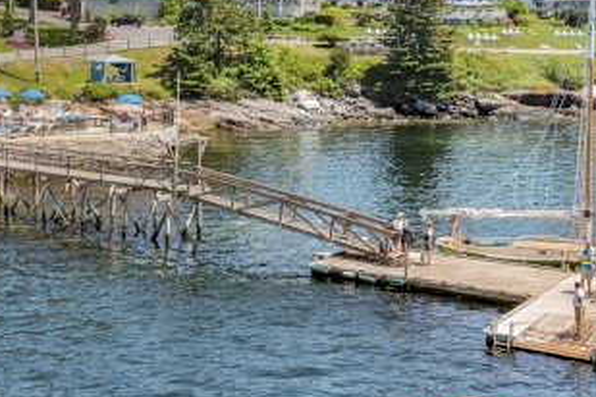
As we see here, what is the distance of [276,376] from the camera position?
131ft

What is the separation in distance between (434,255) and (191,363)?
61.0 feet

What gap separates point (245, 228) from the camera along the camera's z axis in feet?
220

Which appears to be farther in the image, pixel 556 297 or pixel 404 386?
pixel 556 297

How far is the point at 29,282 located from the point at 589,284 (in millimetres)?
25428

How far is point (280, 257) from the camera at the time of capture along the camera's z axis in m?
58.8

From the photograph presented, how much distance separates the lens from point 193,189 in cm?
6143

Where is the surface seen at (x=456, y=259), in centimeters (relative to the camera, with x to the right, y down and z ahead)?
(775, 299, 5544)

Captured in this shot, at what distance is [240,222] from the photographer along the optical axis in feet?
225

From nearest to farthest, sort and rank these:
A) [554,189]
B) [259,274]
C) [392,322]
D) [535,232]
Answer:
[392,322] < [259,274] < [535,232] < [554,189]

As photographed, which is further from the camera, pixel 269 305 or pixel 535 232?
pixel 535 232

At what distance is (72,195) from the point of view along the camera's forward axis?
2606 inches

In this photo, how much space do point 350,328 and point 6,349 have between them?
1375 centimetres

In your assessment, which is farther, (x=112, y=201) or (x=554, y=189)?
(x=554, y=189)

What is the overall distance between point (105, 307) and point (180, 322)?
4059 mm

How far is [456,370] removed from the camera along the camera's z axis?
4076 centimetres

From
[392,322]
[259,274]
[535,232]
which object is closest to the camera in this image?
[392,322]

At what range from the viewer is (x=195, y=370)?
4042 centimetres

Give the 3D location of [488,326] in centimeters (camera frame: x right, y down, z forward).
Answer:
(749, 505, 4437)

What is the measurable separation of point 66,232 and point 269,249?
40.9 feet

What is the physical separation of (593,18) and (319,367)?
24338 mm

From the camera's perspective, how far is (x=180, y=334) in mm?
44827

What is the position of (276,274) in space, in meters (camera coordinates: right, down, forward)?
(-1.05, 3.74, 54.96)
